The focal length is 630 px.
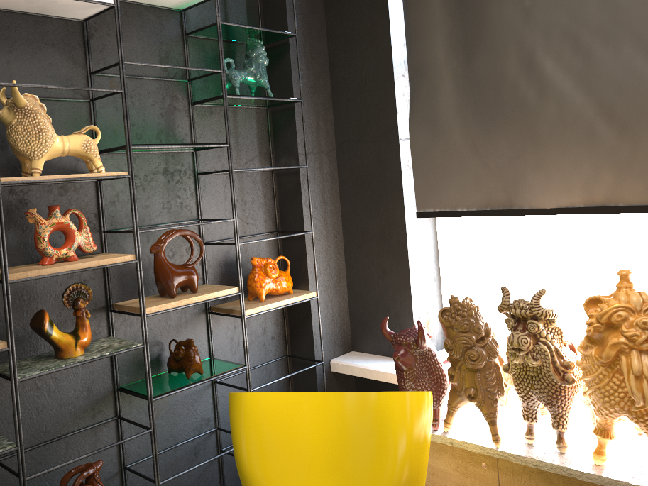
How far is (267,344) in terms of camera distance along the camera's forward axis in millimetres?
3368

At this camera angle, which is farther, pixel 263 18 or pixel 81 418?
pixel 263 18

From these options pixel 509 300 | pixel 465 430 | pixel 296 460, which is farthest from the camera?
pixel 465 430

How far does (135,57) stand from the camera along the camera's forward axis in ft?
9.08

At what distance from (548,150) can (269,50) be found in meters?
1.56

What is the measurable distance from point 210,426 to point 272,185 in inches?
49.0

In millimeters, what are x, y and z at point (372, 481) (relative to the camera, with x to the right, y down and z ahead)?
(141, 683, 1873)

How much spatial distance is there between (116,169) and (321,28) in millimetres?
1404

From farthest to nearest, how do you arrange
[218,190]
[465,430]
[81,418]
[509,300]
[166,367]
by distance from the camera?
[218,190]
[166,367]
[81,418]
[465,430]
[509,300]

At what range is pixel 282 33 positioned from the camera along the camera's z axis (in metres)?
3.05

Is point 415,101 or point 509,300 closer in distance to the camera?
point 509,300

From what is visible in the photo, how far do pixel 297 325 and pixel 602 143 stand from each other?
5.86 ft

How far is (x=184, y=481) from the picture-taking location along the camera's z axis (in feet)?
9.86

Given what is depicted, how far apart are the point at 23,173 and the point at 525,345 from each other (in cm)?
190

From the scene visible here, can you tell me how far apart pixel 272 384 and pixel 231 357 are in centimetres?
34

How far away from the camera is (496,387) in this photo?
7.64 ft

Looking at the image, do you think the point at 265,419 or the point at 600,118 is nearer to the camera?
the point at 265,419

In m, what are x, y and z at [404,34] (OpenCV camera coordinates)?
(0.42, -1.09, 3.21)

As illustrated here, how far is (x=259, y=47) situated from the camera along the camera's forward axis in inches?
121

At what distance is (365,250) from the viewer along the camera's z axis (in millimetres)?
3424

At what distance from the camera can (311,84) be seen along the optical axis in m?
3.32

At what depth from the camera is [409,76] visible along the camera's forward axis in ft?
10.2

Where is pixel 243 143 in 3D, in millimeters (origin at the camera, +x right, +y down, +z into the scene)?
(-419, -515, 3223)
